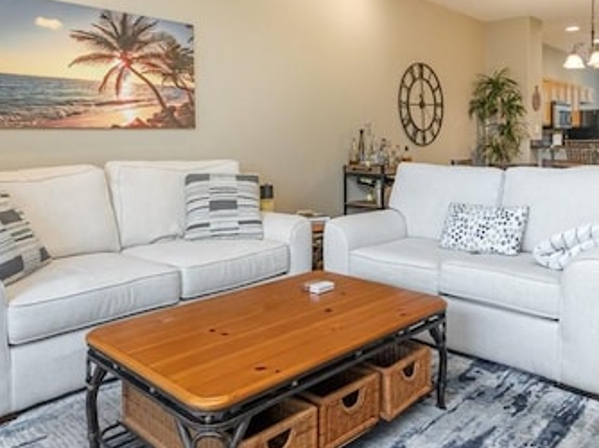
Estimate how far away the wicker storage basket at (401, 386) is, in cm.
206.4
